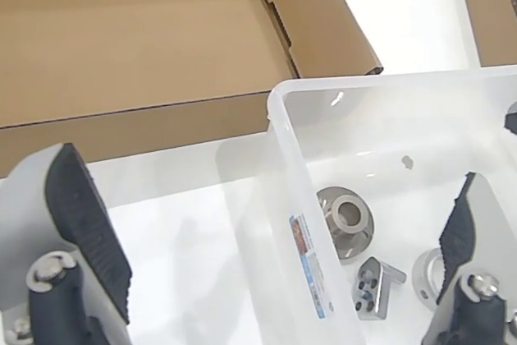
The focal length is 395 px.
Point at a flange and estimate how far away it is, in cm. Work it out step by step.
Pixel: (346, 216)
Endpoints: (337, 186), (360, 253)
Apparent span = √((360 − 337)² + (253 − 186)²) = 71 px
Physical span ≈ 5.4 cm
Depth = focal length × physical span / apparent span = 395 × 5.4 / 71 = 30.0 cm
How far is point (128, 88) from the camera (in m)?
0.32
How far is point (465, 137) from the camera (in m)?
0.39
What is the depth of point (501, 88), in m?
0.32
